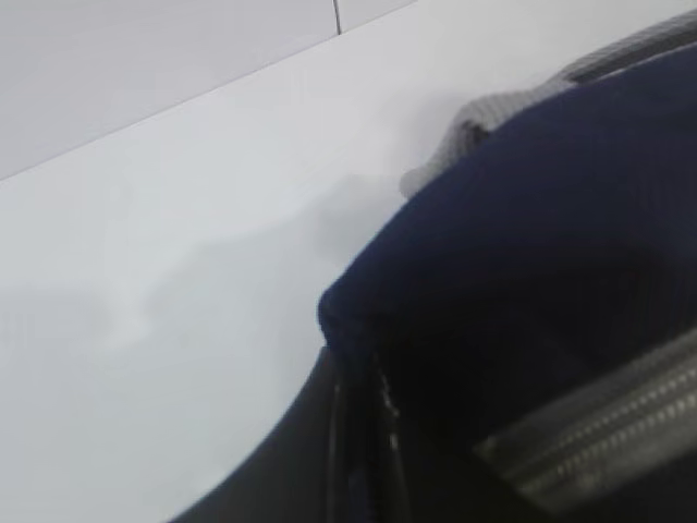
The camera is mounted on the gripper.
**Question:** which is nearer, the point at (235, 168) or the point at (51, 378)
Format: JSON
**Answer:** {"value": "point at (51, 378)"}

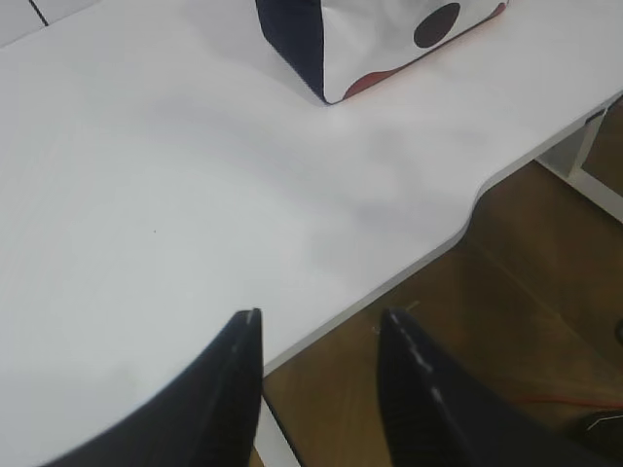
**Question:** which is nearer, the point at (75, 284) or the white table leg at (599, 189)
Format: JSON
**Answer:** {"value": "point at (75, 284)"}

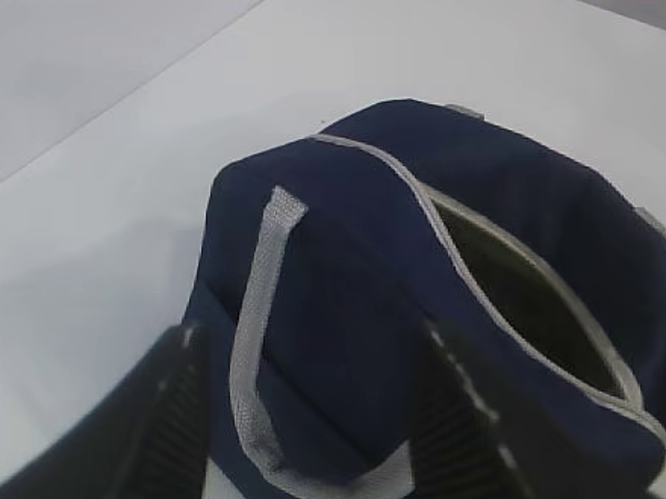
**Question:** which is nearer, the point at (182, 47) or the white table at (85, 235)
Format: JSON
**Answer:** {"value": "white table at (85, 235)"}

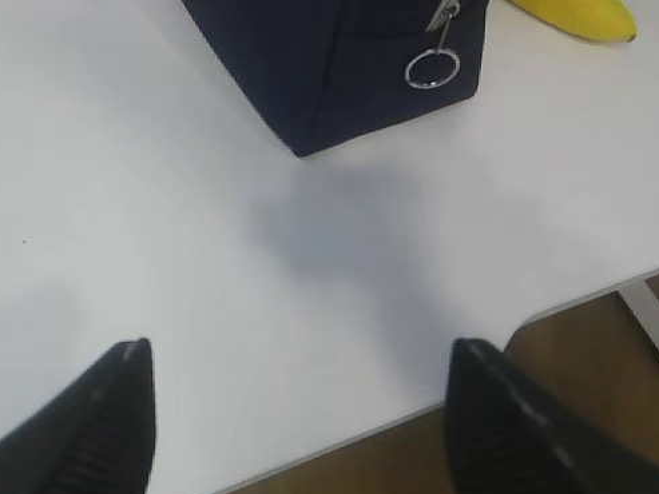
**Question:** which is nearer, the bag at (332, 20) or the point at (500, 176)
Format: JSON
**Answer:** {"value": "bag at (332, 20)"}

